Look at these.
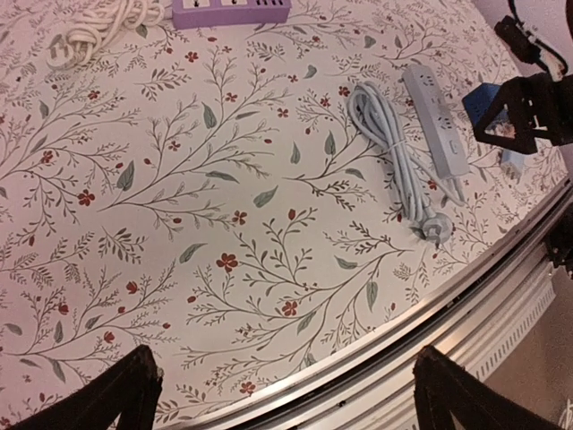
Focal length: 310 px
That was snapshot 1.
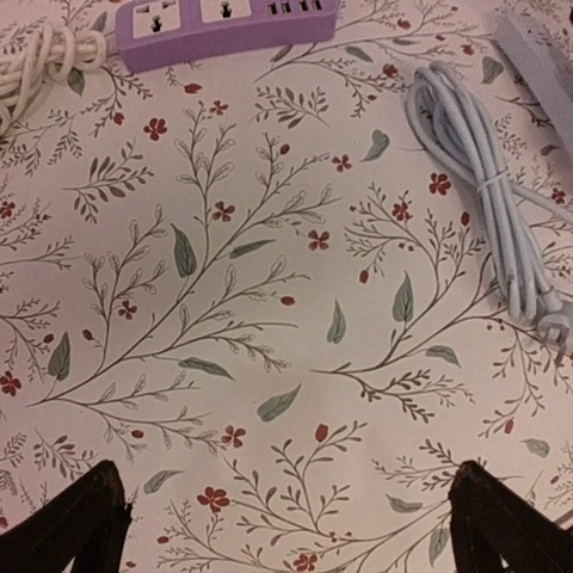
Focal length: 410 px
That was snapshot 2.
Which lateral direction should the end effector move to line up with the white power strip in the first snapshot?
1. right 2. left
1. right

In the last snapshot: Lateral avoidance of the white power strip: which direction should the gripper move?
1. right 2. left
2. left

